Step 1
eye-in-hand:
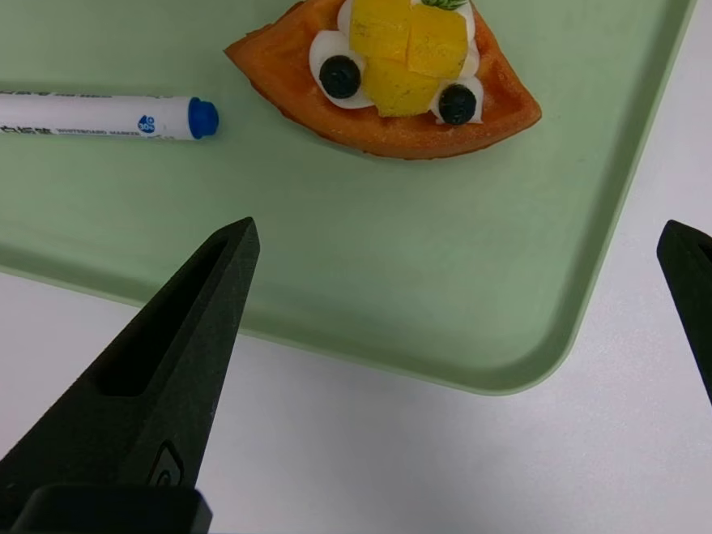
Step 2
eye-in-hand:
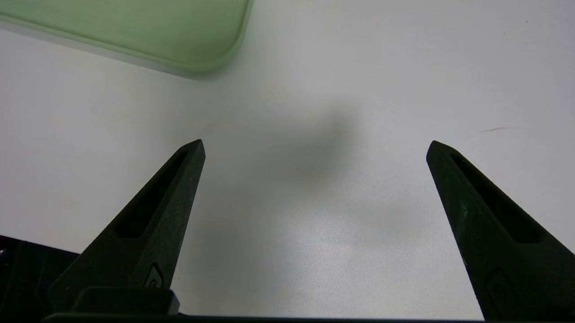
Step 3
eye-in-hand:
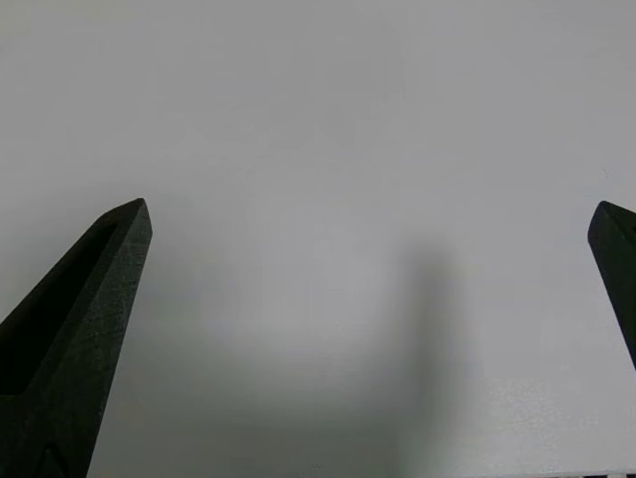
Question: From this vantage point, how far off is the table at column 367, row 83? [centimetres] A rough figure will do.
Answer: 21 centimeters.

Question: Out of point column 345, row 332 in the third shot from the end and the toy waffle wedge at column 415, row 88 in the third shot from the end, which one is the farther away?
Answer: Point column 345, row 332 in the third shot from the end.

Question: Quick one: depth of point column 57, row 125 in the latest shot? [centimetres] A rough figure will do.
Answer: 19 centimeters.

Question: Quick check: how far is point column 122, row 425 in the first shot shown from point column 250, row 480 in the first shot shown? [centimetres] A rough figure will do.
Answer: 20 centimeters.

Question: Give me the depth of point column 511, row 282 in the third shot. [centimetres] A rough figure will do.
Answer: 19 centimeters.

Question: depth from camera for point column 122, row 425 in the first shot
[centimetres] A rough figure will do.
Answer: 7 centimeters.

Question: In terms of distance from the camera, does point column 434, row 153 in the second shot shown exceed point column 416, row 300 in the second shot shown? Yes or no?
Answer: No.

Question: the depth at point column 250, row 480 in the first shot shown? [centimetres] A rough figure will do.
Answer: 25 centimeters.

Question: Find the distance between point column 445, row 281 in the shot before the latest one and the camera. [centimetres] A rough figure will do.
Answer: 22 centimeters.

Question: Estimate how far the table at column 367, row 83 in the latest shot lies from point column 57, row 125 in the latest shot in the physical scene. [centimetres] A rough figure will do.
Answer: 11 centimeters.

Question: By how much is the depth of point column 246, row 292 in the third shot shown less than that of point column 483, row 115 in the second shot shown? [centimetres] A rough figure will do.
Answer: 4 centimeters.

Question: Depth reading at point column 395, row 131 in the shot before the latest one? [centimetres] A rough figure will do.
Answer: 22 centimeters.

